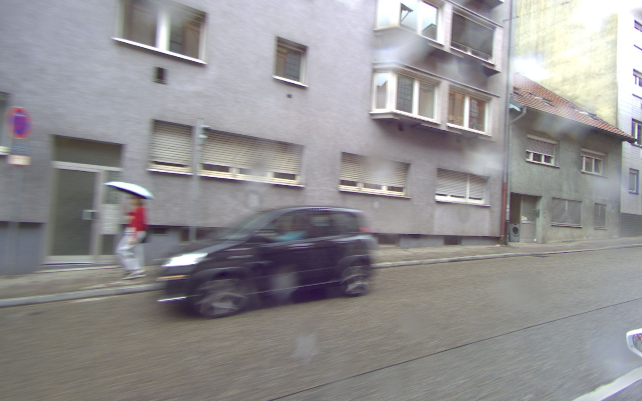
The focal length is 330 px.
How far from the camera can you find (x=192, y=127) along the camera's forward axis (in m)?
8.47

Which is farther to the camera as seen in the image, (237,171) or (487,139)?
(487,139)

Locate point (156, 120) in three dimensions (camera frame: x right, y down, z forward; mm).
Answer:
(-4084, -1953, 8059)

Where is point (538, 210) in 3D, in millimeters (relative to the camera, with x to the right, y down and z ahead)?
(9887, 349, 15144)

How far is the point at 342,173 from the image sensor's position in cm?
1071

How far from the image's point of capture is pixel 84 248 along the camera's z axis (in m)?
7.28

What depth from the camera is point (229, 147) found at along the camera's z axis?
29.3 ft

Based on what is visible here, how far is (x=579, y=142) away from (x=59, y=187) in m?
21.1

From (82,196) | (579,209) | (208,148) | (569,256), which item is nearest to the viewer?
(82,196)

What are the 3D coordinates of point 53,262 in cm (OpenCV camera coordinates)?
(-574, 121, 700)

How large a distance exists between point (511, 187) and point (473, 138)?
9.98 ft

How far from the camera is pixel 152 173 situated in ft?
25.6

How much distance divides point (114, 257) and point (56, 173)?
2085 millimetres

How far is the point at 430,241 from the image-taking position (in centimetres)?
1230

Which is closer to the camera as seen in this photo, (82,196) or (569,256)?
(82,196)

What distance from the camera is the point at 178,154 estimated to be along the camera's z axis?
8.32 m

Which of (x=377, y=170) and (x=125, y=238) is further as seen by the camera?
(x=377, y=170)

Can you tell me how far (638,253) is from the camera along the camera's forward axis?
37.2 feet

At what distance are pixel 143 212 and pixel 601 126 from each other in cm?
2047

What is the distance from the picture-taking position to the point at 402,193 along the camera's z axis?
37.9 ft

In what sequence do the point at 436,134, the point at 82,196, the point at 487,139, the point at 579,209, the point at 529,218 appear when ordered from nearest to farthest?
the point at 82,196, the point at 436,134, the point at 487,139, the point at 529,218, the point at 579,209

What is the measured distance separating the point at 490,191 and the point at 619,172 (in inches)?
422

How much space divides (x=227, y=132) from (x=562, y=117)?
48.5ft
